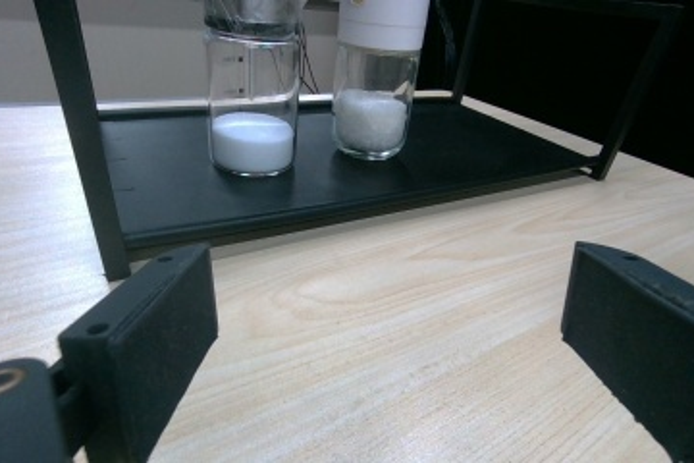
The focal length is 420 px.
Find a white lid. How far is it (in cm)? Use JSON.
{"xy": [380, 24], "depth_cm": 26.3}
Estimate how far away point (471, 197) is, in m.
0.312
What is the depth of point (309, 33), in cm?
165.2
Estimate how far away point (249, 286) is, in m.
0.198
